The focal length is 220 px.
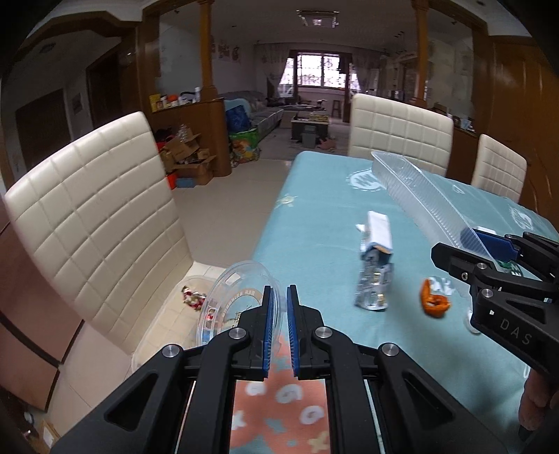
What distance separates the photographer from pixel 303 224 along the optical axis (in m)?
0.331

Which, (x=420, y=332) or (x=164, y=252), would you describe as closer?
(x=420, y=332)

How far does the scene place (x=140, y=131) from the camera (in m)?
0.376

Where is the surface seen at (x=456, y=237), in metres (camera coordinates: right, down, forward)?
(0.154, 0.000, 0.141)

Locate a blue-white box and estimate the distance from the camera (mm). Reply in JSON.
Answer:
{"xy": [377, 234], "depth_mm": 267}

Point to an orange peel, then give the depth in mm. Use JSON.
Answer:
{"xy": [433, 300], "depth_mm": 204}

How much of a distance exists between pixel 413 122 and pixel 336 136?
351.1 centimetres

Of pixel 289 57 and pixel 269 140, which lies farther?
pixel 289 57

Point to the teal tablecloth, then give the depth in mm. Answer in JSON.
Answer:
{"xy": [314, 223], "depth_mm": 332}

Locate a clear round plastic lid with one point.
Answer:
[237, 300]

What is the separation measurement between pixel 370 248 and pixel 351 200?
0.159m

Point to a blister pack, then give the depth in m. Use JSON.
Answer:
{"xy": [372, 290], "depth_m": 0.224}

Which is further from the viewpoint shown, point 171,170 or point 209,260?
point 171,170

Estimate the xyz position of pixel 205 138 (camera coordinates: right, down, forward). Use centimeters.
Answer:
(-77.5, -103.2, 197.0)

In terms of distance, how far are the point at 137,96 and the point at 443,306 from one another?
9.152 ft

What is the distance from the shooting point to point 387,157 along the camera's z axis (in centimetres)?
16.7

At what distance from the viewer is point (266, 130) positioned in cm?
333.3

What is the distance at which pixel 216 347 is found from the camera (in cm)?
6.7

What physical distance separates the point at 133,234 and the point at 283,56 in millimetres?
5924

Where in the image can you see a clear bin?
(164, 314)

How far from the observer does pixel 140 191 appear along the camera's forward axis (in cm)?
41.6

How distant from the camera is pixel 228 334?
76 millimetres

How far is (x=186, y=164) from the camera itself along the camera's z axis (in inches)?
77.76
